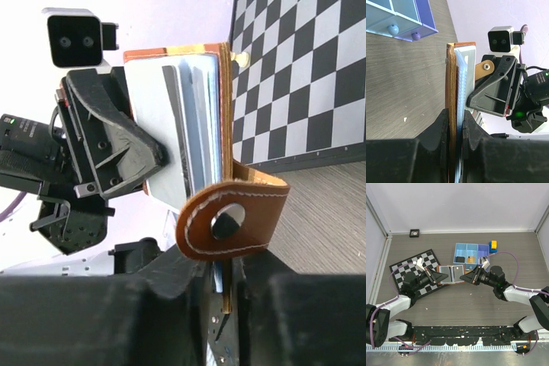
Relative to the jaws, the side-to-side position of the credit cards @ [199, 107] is 1 cm left.
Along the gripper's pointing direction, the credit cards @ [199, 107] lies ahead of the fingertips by 4 cm.
